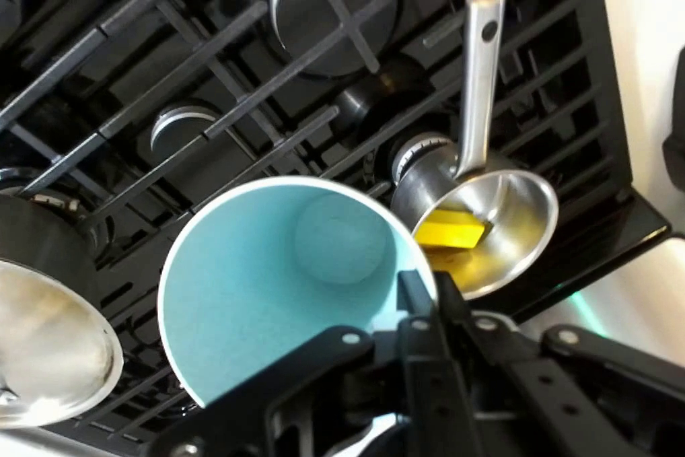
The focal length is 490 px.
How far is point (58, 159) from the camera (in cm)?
38.6
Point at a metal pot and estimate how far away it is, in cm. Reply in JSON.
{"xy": [11, 348], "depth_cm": 35.0}
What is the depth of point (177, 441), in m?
0.087
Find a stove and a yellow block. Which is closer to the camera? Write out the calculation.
Stove: pixel (149, 101), depth ≈ 37.4 cm
Yellow block: pixel (451, 229), depth ≈ 49.8 cm
Depths: 37.4 < 49.8
Closer: stove
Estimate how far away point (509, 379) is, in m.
0.099
